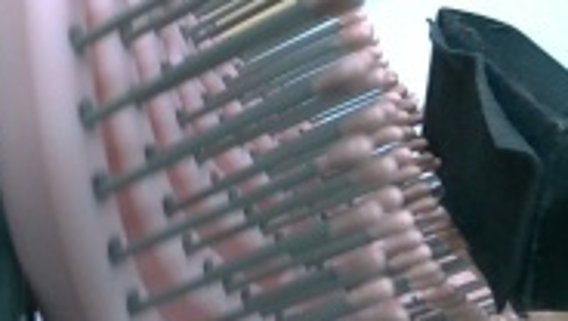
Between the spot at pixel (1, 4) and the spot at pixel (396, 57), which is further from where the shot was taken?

the spot at pixel (396, 57)

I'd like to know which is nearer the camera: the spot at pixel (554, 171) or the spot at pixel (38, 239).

the spot at pixel (38, 239)

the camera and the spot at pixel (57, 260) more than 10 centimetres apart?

no

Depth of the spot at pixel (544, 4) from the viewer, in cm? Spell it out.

forty-two centimetres

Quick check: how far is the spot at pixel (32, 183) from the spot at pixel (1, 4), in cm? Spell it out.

two centimetres

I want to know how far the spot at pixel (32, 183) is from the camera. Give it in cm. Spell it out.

seven centimetres

